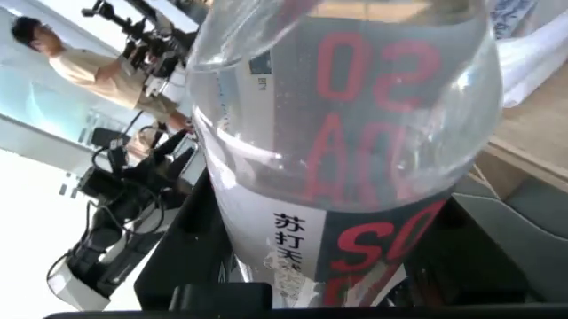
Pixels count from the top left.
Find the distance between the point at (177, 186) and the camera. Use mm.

537 mm

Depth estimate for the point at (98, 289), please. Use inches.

18.0 in

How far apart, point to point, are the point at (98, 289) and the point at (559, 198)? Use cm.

120.4 cm

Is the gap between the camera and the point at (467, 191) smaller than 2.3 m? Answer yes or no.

yes

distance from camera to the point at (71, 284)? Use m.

0.431 m

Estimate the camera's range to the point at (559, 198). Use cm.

85.9 cm

